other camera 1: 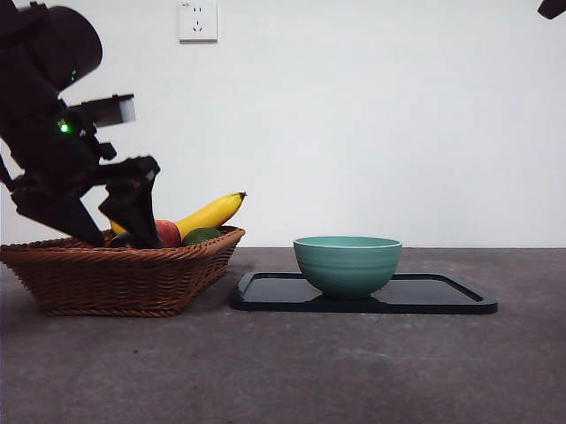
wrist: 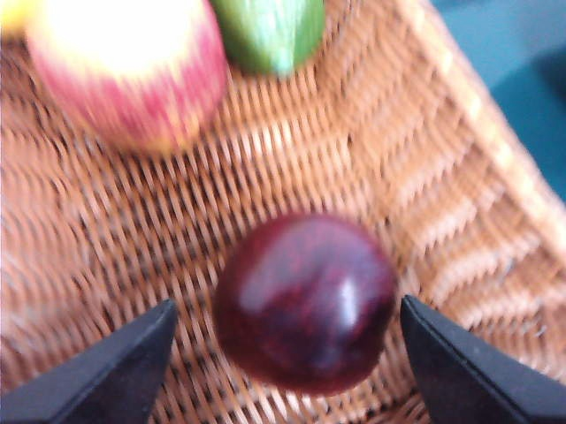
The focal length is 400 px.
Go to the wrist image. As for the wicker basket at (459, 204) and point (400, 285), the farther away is point (400, 285).
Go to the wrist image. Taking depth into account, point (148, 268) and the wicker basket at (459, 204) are 133 mm apart.
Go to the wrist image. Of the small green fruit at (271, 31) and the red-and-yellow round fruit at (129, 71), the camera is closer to the red-and-yellow round fruit.
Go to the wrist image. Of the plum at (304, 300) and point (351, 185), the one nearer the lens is the plum at (304, 300).
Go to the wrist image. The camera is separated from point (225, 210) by 187 mm.
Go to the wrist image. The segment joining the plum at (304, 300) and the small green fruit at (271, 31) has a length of 114 mm.
